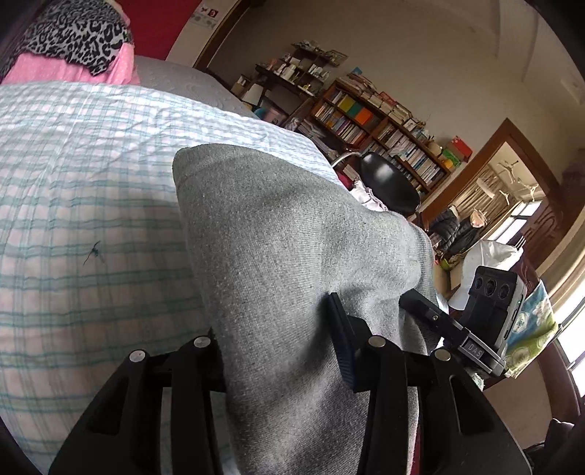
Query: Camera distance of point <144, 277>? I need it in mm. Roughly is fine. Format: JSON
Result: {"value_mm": 181}
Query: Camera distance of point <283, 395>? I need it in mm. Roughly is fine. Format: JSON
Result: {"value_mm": 72}
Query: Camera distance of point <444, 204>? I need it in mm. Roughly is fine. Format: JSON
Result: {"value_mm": 1765}
